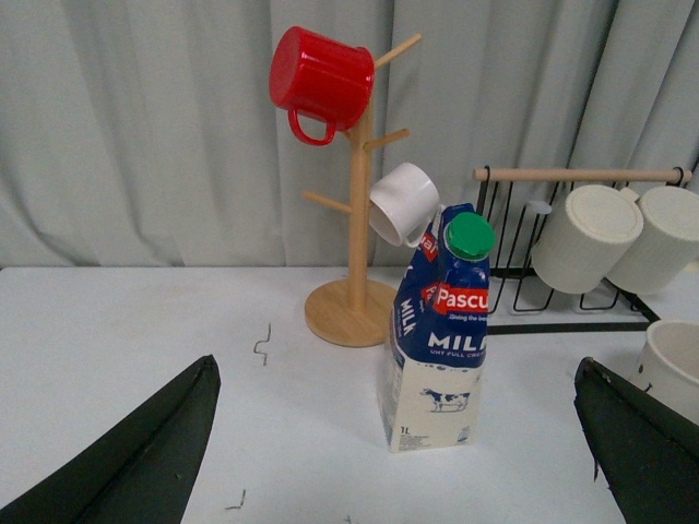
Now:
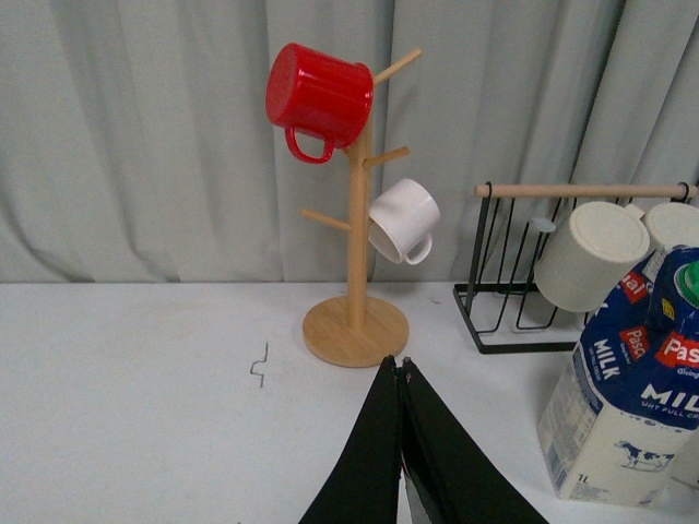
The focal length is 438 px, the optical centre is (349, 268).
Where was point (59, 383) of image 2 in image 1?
[68, 361]
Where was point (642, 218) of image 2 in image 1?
[637, 201]
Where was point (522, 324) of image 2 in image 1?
[519, 306]
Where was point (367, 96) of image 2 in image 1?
[368, 79]
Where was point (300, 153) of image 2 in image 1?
[303, 135]
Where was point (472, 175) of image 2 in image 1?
[471, 159]
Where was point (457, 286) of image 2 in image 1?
hidden
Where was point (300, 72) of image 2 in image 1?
[303, 55]
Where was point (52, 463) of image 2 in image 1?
[65, 434]
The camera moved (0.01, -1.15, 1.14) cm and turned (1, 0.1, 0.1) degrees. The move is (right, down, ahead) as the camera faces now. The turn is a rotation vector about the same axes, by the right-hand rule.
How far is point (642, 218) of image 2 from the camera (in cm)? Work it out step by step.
Match in image 1: (637, 201)
Lens distortion: small
With the camera's turn undone = (637, 201) rotated by (-1, -0.1, -0.1) degrees = (635, 208)
Parallax in y = 208 - 218 = -10 px
Pixels from centre = 208 - 268 = -60 px
Depth = (focal length * move down - pixels from centre * move ahead) / parallax = (438 * (-1.15) - (-60) * 1.14) / (-10) = (-503.7 - (-68.4)) / (-10) = -435.3 / (-10) = 43.5 cm
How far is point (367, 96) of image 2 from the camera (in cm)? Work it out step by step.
Match in image 1: (368, 79)
Lens distortion: small
With the camera's turn undone = (368, 79) rotated by (-1, -0.1, -0.1) degrees = (367, 88)
Parallax in y = 88 - 96 = -8 px, too small to triangulate
Estimated depth ~ 35.3 cm
